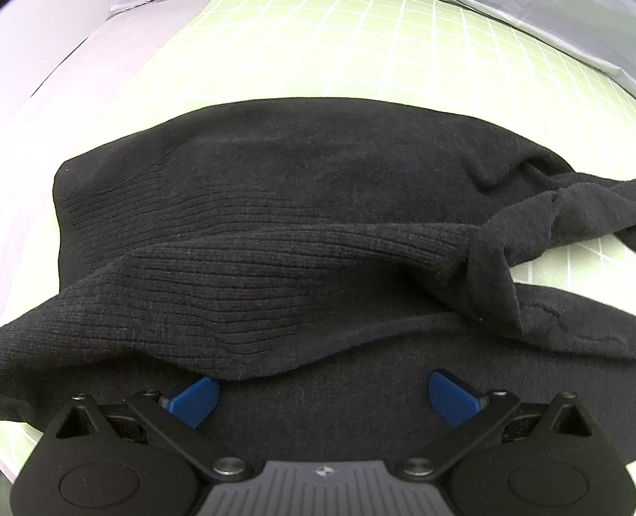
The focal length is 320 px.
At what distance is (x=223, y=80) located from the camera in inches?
8.64

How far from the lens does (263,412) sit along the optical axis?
0.12 meters

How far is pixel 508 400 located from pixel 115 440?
108 mm

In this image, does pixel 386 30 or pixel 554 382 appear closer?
pixel 554 382

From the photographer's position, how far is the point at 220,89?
0.21 metres

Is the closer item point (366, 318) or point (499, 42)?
point (366, 318)

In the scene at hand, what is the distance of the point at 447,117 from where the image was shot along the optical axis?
185 millimetres

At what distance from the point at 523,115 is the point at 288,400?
0.823 feet

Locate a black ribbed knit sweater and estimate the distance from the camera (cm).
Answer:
(282, 252), 11.5 cm

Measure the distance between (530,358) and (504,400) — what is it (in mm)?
62

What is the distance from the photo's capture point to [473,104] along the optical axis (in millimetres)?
204

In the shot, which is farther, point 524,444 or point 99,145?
point 99,145

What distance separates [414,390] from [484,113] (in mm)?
194

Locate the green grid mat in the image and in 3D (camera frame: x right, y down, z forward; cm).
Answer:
(367, 43), at (4.2, -18.1, 23.4)

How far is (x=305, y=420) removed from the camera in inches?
4.76

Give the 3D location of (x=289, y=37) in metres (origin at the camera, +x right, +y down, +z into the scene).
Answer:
(-0.023, -0.192, 0.241)

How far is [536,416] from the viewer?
73 mm

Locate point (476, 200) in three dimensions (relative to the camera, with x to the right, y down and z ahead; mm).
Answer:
(85, -32, 163)

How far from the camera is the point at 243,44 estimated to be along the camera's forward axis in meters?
0.24
